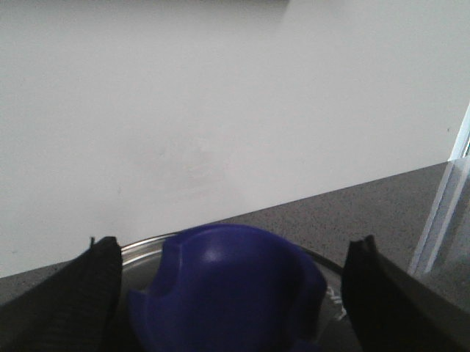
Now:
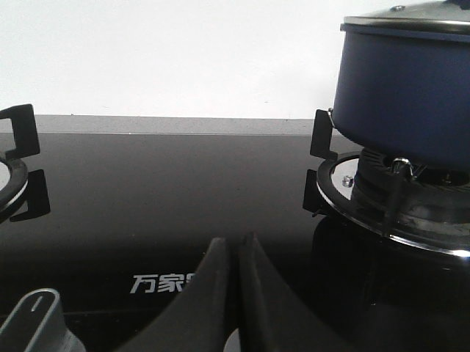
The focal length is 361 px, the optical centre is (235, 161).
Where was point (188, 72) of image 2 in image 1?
out of view
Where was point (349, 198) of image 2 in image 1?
out of view
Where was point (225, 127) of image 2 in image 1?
out of view
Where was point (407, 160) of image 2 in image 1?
out of view
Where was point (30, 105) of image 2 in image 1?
out of view
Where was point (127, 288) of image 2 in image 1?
out of view
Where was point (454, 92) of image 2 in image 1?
out of view
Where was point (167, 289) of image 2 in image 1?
out of view
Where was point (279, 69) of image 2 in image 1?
[24, 203]
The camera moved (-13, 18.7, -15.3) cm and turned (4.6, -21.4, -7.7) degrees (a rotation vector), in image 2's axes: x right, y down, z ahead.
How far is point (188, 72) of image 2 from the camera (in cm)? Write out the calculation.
Same point in image 1: out of view, so can't triangulate
Estimated depth ≈ 52.5 cm
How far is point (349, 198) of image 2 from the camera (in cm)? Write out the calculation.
Same point in image 1: out of view, so can't triangulate
Estimated depth ≈ 31.3 cm
